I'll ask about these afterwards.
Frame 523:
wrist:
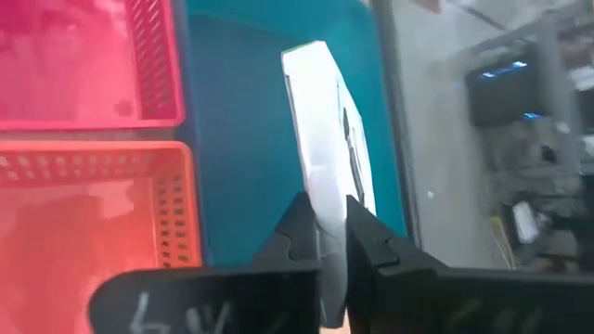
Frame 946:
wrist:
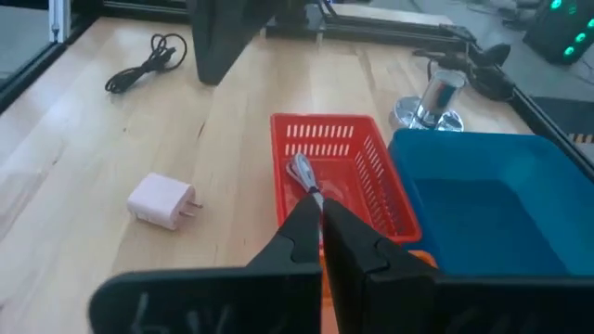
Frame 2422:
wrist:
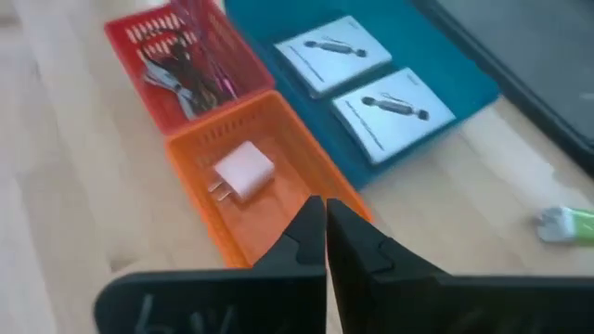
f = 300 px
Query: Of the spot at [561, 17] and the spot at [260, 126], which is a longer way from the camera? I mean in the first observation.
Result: The spot at [561, 17].
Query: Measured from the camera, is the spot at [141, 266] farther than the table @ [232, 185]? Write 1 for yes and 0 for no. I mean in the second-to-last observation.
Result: 0
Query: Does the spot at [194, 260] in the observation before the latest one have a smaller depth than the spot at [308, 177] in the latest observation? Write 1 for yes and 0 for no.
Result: 1
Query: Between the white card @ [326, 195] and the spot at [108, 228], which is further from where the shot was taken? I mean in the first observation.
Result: The spot at [108, 228].
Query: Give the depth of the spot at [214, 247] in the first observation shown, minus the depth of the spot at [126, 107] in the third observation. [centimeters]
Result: -9.3 cm.
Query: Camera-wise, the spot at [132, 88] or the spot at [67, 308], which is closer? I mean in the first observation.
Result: The spot at [67, 308].
